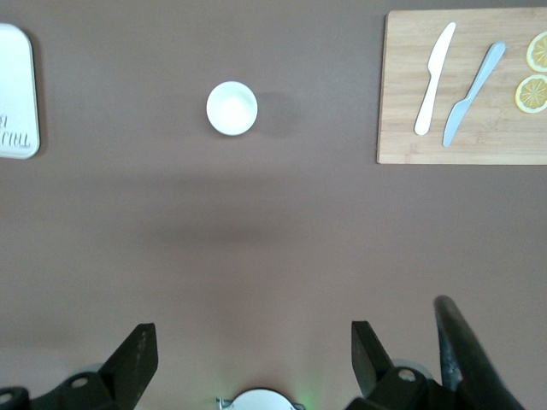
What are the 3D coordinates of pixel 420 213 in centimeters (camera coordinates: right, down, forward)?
(25.8, 1.2, 58.9)

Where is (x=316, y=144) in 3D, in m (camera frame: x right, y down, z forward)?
(0.071, -0.107, 0.573)

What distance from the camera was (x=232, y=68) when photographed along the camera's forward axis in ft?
1.81

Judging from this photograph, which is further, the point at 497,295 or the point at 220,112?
the point at 497,295

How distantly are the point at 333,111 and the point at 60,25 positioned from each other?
1.585 feet

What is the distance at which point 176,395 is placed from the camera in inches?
27.65

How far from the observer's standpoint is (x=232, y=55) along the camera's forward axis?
548mm

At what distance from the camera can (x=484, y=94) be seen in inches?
20.84

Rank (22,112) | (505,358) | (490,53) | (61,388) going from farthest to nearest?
(505,358)
(22,112)
(490,53)
(61,388)

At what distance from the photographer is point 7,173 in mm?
615

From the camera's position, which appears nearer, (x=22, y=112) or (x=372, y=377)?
(x=372, y=377)

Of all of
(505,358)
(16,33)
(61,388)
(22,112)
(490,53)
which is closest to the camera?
(61,388)

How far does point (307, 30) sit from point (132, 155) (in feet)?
1.22

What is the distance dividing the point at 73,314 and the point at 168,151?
0.40 meters

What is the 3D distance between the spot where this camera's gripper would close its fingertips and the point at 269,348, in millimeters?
552

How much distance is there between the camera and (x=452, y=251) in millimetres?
602

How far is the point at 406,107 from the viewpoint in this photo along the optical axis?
53.9 centimetres

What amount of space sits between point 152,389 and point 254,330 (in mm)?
268

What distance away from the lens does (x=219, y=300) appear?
64.9 centimetres

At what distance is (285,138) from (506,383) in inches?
25.76

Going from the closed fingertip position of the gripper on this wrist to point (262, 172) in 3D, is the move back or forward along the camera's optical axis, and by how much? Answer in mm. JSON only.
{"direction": "forward", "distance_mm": 425}

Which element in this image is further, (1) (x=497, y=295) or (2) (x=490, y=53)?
(1) (x=497, y=295)

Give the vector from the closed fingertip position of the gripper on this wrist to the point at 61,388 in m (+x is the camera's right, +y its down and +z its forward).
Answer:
(-0.056, -0.003, -0.062)

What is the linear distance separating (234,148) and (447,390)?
1.708 ft

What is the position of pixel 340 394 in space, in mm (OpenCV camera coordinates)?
(135, 390, 682)

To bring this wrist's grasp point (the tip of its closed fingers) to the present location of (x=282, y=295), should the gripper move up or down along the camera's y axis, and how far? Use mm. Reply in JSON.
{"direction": "down", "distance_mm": 114}

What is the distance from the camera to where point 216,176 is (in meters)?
0.59
